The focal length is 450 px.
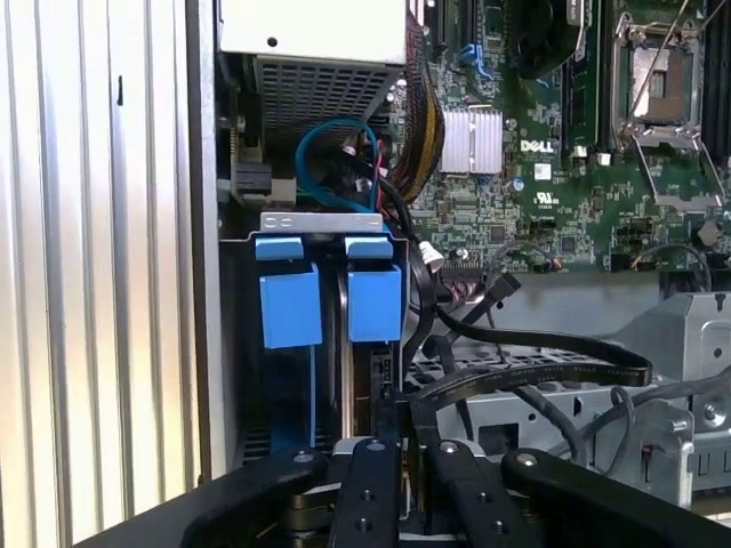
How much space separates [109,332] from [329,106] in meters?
0.212

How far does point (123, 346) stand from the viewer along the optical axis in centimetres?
29.6

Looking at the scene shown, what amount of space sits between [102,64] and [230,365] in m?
0.221

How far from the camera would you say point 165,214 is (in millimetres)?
298

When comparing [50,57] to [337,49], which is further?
[50,57]

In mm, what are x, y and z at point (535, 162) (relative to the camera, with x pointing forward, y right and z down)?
(323, 121, -84)

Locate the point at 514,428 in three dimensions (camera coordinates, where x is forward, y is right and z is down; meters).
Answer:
(0.249, 0.082, 0.083)

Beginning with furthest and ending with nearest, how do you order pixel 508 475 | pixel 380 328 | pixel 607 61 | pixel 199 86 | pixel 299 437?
1. pixel 607 61
2. pixel 299 437
3. pixel 380 328
4. pixel 199 86
5. pixel 508 475

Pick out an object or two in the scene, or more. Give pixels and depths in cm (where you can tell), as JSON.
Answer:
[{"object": "perforated metal cage", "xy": [546, 386]}, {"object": "green motherboard", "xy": [549, 171], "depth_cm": 32.5}, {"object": "disk", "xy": [356, 354], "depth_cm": 17.4}]

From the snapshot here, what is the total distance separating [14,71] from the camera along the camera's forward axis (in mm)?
272

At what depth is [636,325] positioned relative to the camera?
0.300m

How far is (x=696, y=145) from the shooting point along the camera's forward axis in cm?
33.8

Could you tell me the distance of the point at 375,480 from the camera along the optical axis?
0.097 metres

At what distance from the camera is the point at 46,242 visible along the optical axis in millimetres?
281

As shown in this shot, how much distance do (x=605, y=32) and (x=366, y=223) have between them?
0.282 meters

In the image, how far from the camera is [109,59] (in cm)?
28.5

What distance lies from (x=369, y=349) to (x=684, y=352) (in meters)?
0.210

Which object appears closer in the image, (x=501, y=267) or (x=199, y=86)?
(x=199, y=86)
